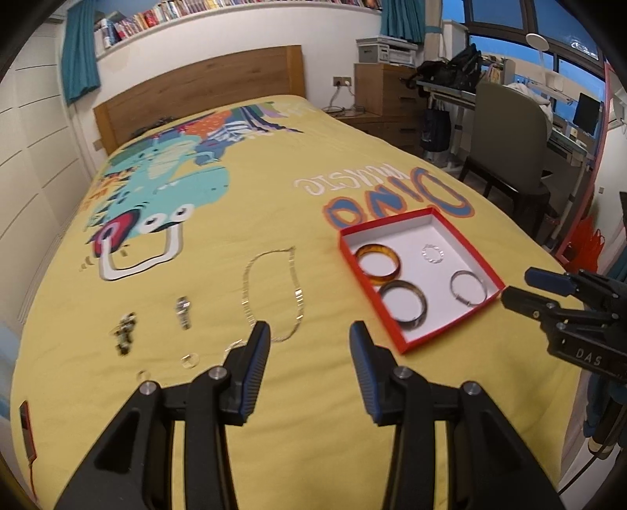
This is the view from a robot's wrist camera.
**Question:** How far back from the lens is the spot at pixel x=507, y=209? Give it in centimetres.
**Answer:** 114.3 centimetres

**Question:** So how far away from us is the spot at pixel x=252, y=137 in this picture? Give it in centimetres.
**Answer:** 90.6 centimetres

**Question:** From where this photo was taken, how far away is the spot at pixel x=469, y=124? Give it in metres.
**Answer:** 1.322 metres

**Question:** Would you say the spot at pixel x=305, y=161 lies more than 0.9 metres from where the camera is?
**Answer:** nope

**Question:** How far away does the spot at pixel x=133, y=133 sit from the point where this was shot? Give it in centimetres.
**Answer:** 116.2 centimetres

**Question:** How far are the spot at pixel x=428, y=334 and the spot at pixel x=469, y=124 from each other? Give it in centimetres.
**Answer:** 192.4 centimetres

